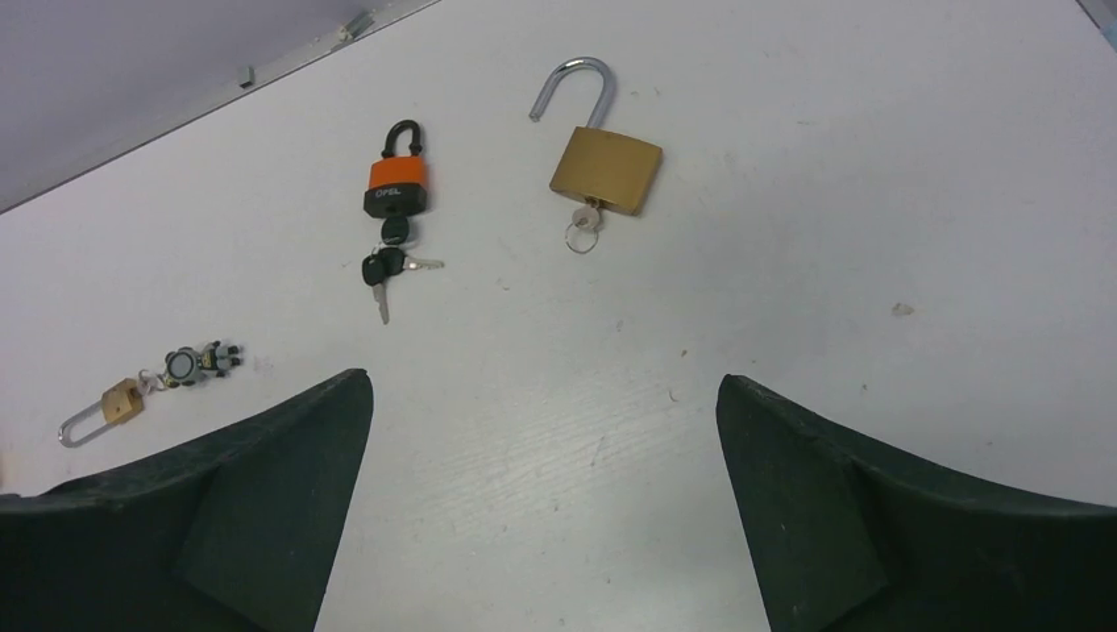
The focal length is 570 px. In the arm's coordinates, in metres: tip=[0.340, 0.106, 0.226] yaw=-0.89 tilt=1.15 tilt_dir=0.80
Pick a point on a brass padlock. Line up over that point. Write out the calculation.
Brass padlock: at (603, 166)
Where the gripper would land: (639, 432)
Offset right in the image ≈ -0.015 m
Offset up in the image ≈ 0.180 m
Image right, in the arm's axes = (cos(yaw), sin(yaw)) = (cos(-0.89), sin(-0.89)) = (0.629, -0.777)
Image up, in the arm's axes = (-sin(yaw), cos(yaw)) = (0.777, 0.629)
Move = offset right × image right + offset up × image up = -0.015 × (0.629, -0.777) + 0.180 × (0.777, 0.629) = (0.130, 0.125) m
Target = tip + move = (0.340, 0.106) + (0.130, 0.125) = (0.470, 0.231) m
Length of the move = √(0.130² + 0.125²) = 0.180 m
Lined up before moving (within 0.02 m)? 0.180 ≥ 0.02, so no
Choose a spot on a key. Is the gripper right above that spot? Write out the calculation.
Key: at (581, 233)
Where the gripper would land: (639, 432)
Offset right in the image ≈ -0.036 m
Offset up in the image ≈ 0.138 m
Image right, in the arm's axes = (cos(yaw), sin(yaw)) = (cos(-0.89), sin(-0.89)) = (0.629, -0.777)
Image up, in the arm's axes = (-sin(yaw), cos(yaw)) = (0.777, 0.629)
Move = offset right × image right + offset up × image up = -0.036 × (0.629, -0.777) + 0.138 × (0.777, 0.629) = (0.085, 0.115) m
Target = tip + move = (0.340, 0.106) + (0.085, 0.115) = (0.425, 0.221) m
Length of the move = √(0.085² + 0.115²) = 0.143 m
Lined up (within 0.02 m)? 0.143 ≥ 0.02, so no
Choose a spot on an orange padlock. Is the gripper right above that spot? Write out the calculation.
Orange padlock: at (397, 179)
Where the gripper would land: (639, 432)
Offset right in the image ≈ -0.171 m
Offset up in the image ≈ 0.188 m
Image right, in the arm's axes = (cos(yaw), sin(yaw)) = (cos(-0.89), sin(-0.89)) = (0.629, -0.777)
Image up, in the arm's axes = (-sin(yaw), cos(yaw)) = (0.777, 0.629)
Move = offset right × image right + offset up × image up = -0.171 × (0.629, -0.777) + 0.188 × (0.777, 0.629) = (0.039, 0.251) m
Target = tip + move = (0.340, 0.106) + (0.039, 0.251) = (0.379, 0.357) m
Length of the move = √(0.039² + 0.251²) = 0.254 m
Lined up (within 0.02 m)? 0.254 ≥ 0.02, so no
